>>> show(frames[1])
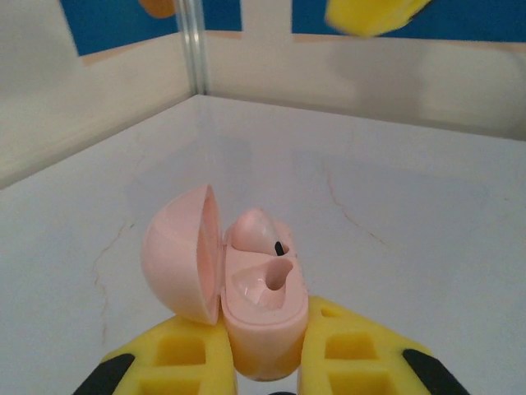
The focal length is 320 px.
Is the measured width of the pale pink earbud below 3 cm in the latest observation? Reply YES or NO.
YES.
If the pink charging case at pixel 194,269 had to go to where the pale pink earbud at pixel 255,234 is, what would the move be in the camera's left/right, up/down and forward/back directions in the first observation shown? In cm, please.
right by 1.1, up by 0.4, forward by 2.6
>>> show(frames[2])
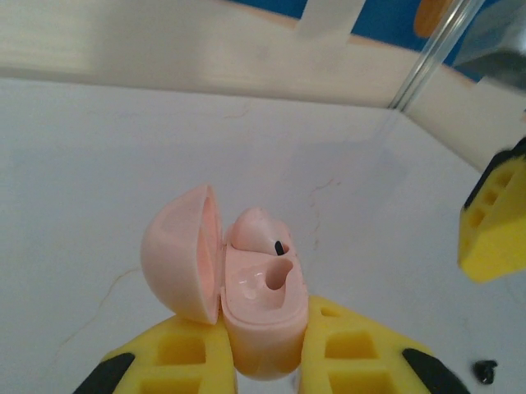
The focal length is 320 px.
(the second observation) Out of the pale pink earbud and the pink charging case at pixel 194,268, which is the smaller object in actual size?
pale pink earbud
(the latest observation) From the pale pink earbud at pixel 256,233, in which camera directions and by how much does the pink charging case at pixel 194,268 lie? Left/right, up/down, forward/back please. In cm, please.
left by 1.2, down by 0.4, back by 2.5
